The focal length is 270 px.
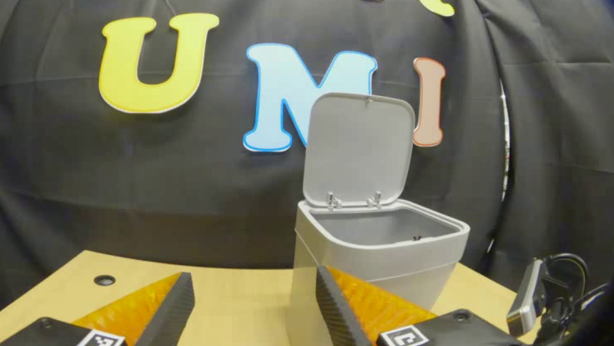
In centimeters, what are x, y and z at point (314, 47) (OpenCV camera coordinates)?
(3.7, -39.2, 66.8)

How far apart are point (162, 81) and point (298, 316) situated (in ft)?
2.246

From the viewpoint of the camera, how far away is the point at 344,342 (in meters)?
0.088

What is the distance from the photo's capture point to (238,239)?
690mm

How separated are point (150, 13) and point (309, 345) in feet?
3.076

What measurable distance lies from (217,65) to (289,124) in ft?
0.836

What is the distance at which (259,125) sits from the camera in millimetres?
646

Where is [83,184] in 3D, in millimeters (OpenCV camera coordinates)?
(-606, 48, 547)

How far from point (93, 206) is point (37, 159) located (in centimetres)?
25.9

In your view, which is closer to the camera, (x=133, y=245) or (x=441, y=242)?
(x=441, y=242)

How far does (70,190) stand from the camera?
0.536 m

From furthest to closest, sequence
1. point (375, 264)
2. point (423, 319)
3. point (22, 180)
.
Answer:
point (22, 180) → point (375, 264) → point (423, 319)

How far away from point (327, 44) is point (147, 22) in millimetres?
516

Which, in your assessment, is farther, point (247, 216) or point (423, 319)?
point (247, 216)

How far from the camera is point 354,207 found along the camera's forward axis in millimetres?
478

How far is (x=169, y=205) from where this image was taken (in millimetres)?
625

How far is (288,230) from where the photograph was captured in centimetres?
72.0

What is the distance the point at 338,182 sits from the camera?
0.465m

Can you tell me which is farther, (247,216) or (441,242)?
(247,216)

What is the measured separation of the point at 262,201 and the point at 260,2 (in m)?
0.638

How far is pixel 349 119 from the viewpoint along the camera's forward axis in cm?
44.1

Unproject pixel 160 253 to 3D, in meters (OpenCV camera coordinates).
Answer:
(-0.400, 0.270, 0.642)

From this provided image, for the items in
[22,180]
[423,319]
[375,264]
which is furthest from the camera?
[22,180]
